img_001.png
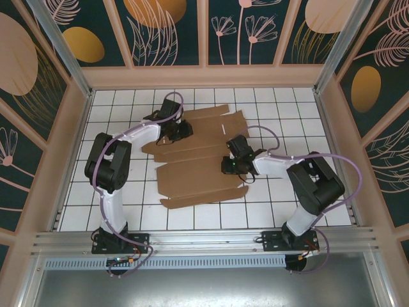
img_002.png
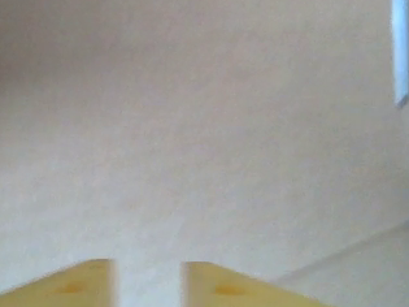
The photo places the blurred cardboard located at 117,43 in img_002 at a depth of 0.141 m.
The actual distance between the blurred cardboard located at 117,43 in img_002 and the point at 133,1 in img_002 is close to 0.013 m.
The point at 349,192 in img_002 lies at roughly 0.212 m from the camera.
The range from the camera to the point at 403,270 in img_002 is 0.242 m.
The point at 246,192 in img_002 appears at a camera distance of 0.178 m.
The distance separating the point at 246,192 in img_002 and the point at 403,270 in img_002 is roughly 0.103 m.
